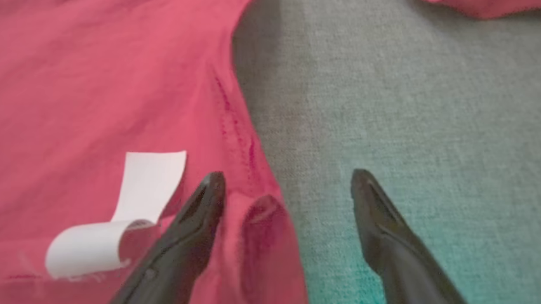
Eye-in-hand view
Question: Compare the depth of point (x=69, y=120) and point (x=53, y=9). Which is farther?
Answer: The more distant is point (x=53, y=9).

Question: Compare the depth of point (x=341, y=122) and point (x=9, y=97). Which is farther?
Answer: The more distant is point (x=9, y=97).

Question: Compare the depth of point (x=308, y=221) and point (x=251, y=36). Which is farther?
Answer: The more distant is point (x=251, y=36).

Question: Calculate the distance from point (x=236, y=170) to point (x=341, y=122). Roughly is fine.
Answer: Just about 5 centimeters.

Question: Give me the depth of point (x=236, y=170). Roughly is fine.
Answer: It's 12 centimeters away.

